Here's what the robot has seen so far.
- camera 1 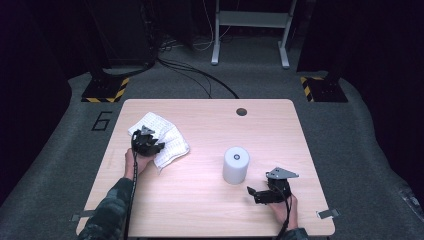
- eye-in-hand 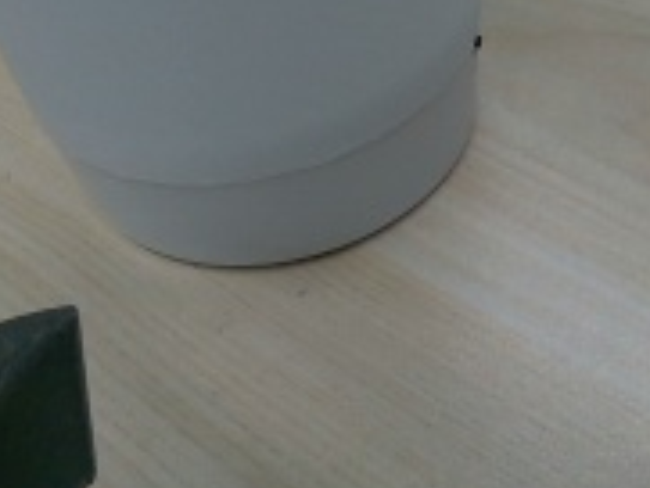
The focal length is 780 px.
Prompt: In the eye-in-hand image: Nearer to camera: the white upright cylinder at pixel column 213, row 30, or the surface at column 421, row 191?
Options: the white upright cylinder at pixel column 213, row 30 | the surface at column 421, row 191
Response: the white upright cylinder at pixel column 213, row 30

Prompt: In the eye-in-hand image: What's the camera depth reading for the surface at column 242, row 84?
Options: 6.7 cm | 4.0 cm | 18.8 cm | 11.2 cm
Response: 11.2 cm

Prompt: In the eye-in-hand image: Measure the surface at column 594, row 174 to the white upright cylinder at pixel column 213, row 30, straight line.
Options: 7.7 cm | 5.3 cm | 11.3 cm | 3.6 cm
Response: 7.7 cm

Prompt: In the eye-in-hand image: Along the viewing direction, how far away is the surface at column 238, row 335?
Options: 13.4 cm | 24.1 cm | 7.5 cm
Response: 13.4 cm

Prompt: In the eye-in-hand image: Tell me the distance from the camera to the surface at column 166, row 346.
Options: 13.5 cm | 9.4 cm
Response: 13.5 cm

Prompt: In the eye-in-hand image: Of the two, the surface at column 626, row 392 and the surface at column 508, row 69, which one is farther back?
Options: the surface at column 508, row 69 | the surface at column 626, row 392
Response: the surface at column 508, row 69

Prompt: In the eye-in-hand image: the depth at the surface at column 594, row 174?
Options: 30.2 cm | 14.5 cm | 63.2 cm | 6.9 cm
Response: 14.5 cm

